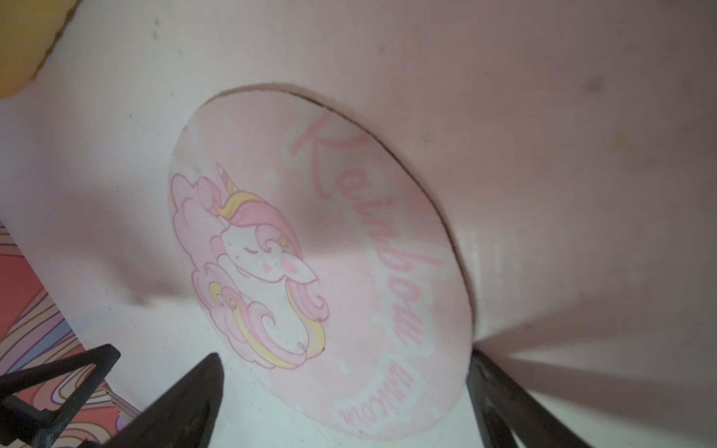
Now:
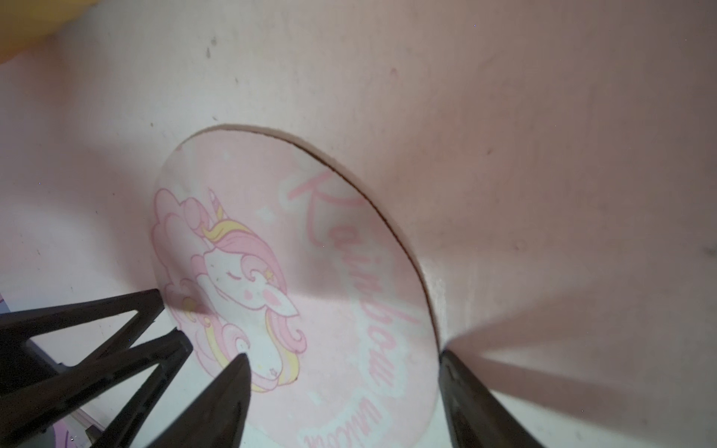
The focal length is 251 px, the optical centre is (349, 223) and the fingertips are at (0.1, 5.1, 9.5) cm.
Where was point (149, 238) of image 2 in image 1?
[171, 228]
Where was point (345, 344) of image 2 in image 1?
[367, 303]
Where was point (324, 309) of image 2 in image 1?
[342, 267]
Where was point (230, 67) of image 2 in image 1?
[180, 39]
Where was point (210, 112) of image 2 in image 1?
[193, 87]
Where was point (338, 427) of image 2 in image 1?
[371, 395]
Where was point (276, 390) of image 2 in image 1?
[306, 364]
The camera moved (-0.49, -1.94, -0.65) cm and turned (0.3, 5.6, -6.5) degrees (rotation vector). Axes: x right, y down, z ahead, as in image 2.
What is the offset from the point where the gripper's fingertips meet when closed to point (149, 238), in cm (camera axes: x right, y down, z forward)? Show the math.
In image 1: (171, 228)
Lens distortion: small
Without the rotation = (171, 228) rotated by (-0.3, -5.6, 6.5) degrees = (132, 207)
Shift in y = 207 - 238 = -31 px
Pixels from centre = 207 - 223 = -16 px
Depth = (focal length × move down - pixels from centre × move ahead) / shift = (251 × (-1.94) - (-16) × (-0.65)) / (-31) = (-486.94 - 10.4) / (-31) = -497.34 / (-31) = 16.0 cm
Right of the camera = (x - centre x) × depth / focal length = (149 - 349) × 16.0 / 251 = -12.7 cm
Down from the camera = (y - centre y) × depth / focal length = (238 - 223) × 16.0 / 251 = 1.0 cm
Offset = (right, down, depth) - fingertips = (-12.7, 1.0, 16.0) - (0.1, 5.1, 9.5) = (-12.8, -4.1, 6.5) cm
Is that point where the fingertips would close? no
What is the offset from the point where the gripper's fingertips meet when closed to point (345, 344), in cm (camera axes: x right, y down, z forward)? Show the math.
In image 1: (367, 303)
Lens distortion: small, but non-square pixels can throw off triangulation
Estimated depth ≈ 11.5 cm
Right of the camera ≈ -0.2 cm
Down from the camera ≈ 5.1 cm
Offset = (right, down, depth) - fingertips = (-0.2, 5.1, 11.5) - (0.1, 5.1, 9.5) = (-0.3, 0.0, 2.0) cm
Is that point where the fingertips would close? no
